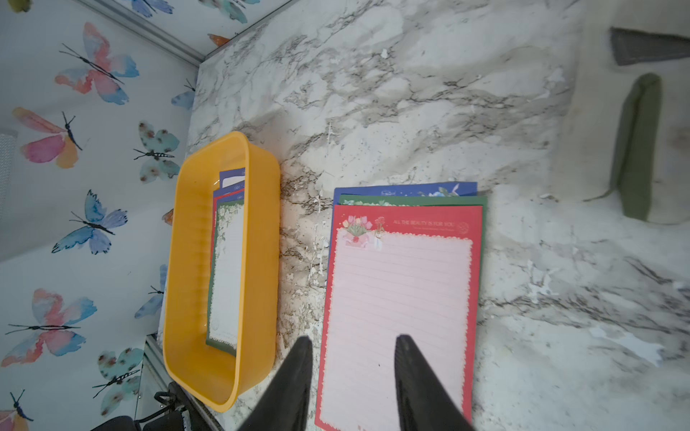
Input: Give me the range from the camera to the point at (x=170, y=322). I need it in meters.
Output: I'd estimate 0.430 m.
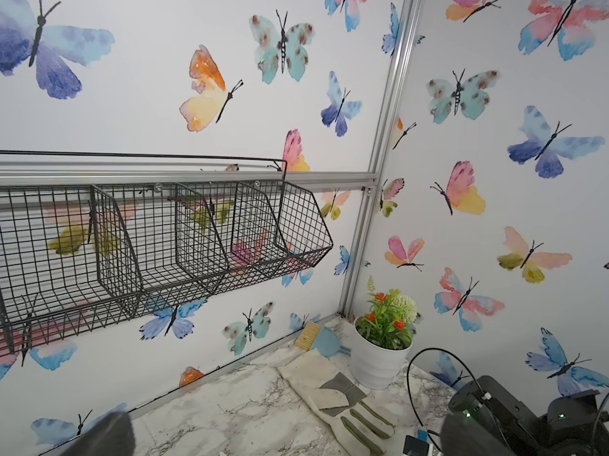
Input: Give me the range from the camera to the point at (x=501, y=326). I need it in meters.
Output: I'd estimate 0.755 m.
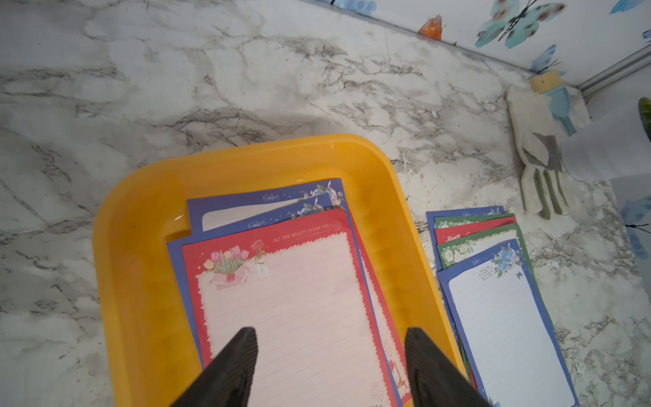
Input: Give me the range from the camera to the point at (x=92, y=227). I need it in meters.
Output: I'd estimate 0.204 m.
